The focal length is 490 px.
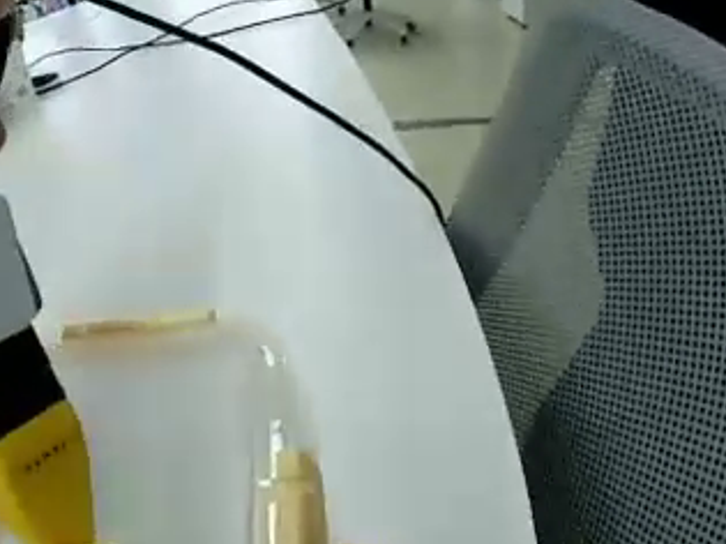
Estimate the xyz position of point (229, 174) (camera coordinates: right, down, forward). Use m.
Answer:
(-0.101, -0.078, 0.367)

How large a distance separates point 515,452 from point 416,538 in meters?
0.060

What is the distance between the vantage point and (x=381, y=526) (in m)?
0.179

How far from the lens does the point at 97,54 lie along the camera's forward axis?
2.307ft

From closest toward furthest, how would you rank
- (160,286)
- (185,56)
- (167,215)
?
(160,286), (167,215), (185,56)

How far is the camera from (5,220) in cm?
8.2

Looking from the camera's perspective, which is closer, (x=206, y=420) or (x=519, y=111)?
(x=206, y=420)

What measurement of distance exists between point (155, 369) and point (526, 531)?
0.198 meters

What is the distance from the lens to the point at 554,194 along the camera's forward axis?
24.8cm

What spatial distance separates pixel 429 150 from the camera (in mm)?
1968

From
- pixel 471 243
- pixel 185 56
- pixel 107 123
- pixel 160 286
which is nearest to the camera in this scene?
pixel 160 286

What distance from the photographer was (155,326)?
9.86 inches

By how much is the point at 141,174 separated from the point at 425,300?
265 millimetres

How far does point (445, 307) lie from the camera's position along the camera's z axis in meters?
0.264

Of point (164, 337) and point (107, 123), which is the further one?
point (107, 123)

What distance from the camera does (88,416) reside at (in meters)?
0.211

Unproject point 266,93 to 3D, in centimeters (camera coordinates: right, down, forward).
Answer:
(-9.1, -18.7, 47.9)

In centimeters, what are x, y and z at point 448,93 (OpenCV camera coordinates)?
(47.0, -88.9, 233.4)

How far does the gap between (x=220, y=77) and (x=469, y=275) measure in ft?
1.281

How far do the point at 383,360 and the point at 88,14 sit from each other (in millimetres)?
1378

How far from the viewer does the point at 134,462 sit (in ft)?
0.638

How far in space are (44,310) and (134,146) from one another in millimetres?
211

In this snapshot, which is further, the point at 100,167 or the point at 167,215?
the point at 100,167
